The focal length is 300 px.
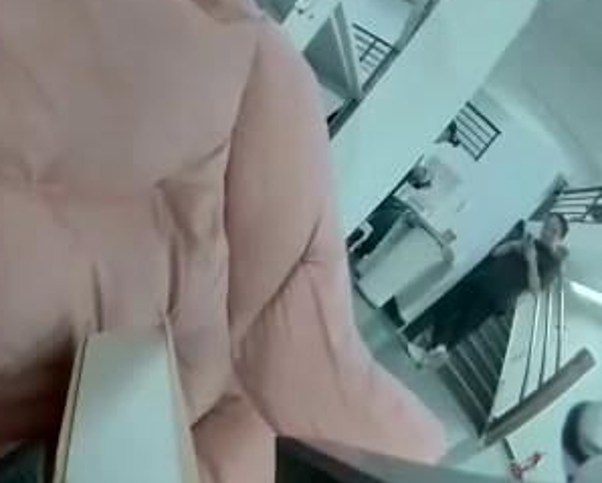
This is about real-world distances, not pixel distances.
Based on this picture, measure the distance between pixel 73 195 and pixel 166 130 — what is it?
0.270 ft

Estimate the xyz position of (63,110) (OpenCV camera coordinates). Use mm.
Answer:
(-91, -60, 97)

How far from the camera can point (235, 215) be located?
1.168 ft

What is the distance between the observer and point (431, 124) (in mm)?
1007

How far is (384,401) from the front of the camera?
42.4 centimetres

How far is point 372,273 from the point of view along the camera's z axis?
2.712m

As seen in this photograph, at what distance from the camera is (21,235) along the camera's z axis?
92 mm

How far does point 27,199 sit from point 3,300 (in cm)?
4.6

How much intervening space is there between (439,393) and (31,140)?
308.7 centimetres

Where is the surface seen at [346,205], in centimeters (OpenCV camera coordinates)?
(14.5, -11.5, 104.3)

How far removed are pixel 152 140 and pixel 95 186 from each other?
5.0 cm

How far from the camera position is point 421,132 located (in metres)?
1.010

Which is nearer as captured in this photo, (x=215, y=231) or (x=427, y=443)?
(x=215, y=231)

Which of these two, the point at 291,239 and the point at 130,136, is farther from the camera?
the point at 291,239

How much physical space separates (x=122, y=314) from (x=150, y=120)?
0.421 feet

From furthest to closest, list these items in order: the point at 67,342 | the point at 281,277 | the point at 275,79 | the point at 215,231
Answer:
the point at 281,277
the point at 275,79
the point at 215,231
the point at 67,342

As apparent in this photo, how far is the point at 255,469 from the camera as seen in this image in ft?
1.133

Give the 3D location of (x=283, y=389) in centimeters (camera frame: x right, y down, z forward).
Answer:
(-1.3, 19.8, 39.5)

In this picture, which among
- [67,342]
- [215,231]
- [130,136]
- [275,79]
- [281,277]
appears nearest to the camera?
[67,342]

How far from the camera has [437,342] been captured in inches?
95.86

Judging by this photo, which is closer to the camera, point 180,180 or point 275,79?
point 180,180

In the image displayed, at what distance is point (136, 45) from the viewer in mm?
128

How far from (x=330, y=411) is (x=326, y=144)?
1.182 ft
